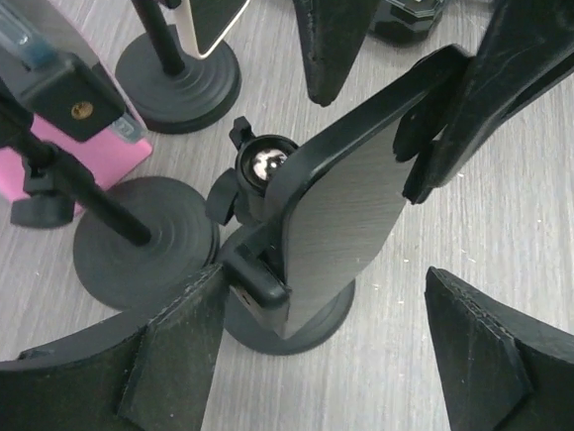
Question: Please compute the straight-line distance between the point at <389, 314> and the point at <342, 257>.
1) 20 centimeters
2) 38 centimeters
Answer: 1

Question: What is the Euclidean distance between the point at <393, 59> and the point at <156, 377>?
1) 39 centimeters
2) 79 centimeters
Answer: 1

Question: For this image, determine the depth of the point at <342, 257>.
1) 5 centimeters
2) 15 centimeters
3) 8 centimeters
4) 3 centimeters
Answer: 2

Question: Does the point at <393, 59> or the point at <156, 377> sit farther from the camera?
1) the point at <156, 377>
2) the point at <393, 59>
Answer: 2

